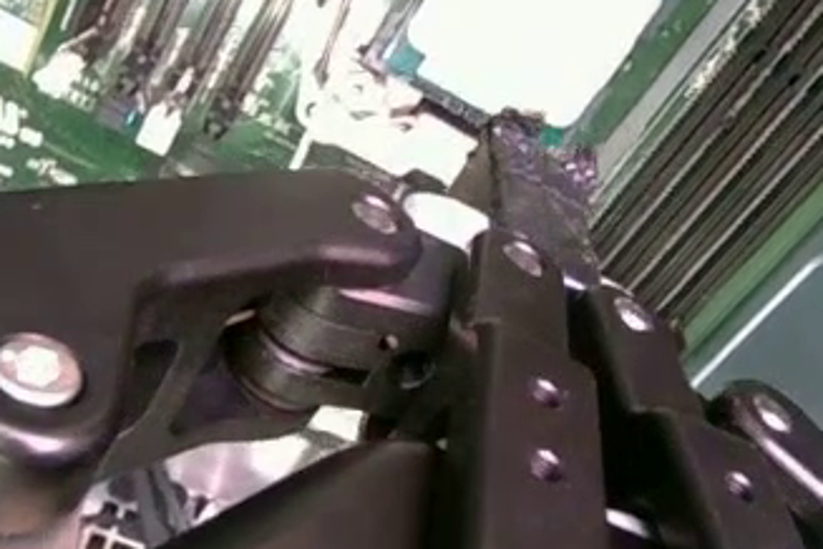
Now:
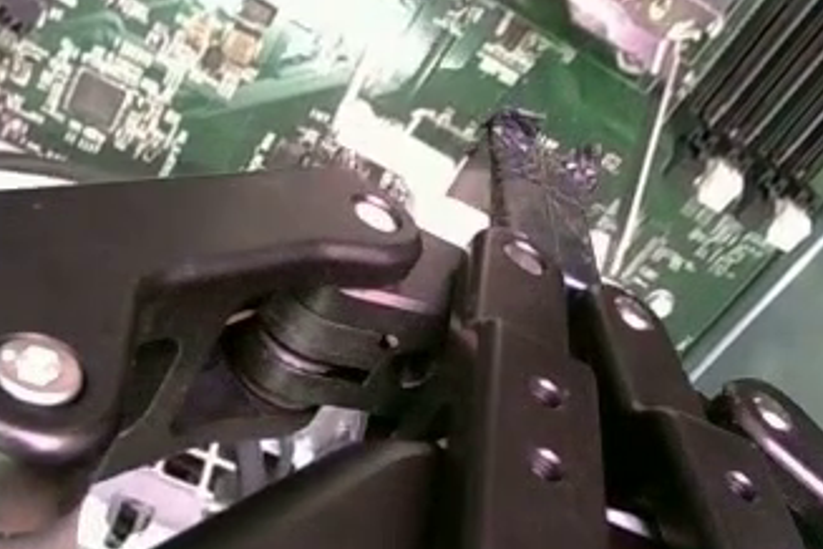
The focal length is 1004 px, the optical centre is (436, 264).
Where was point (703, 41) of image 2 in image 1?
hidden
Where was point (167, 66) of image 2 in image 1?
hidden
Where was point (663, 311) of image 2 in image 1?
hidden
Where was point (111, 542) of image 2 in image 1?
out of view
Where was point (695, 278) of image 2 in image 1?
hidden
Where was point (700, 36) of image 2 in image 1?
hidden
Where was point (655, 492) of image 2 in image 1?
on the gripper
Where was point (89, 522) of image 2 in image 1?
out of view
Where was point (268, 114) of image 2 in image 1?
hidden
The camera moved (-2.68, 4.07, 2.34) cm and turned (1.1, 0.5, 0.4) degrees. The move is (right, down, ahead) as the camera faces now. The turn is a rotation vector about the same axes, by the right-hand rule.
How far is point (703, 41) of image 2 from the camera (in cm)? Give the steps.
Same point in image 1: hidden, so can't triangulate
Estimated depth ≈ 22.1 cm
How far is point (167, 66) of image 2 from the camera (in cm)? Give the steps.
Same point in image 1: hidden, so can't triangulate
Estimated depth ≈ 22.7 cm
